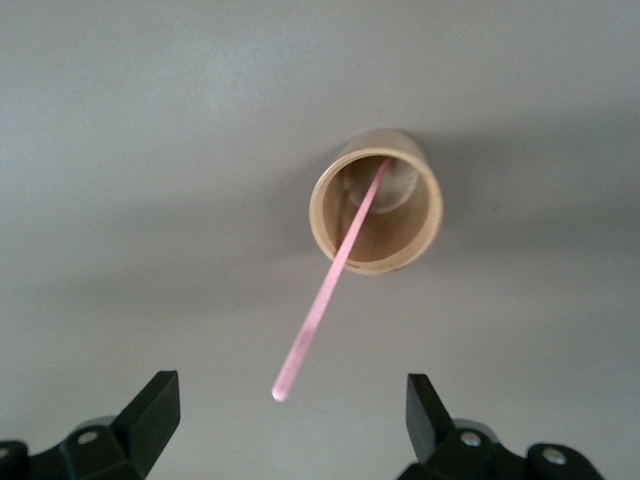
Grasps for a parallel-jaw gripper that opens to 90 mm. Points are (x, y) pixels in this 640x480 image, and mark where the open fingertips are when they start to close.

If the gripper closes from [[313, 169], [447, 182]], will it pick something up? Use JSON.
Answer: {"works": true}

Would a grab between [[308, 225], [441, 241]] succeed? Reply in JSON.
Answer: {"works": true}

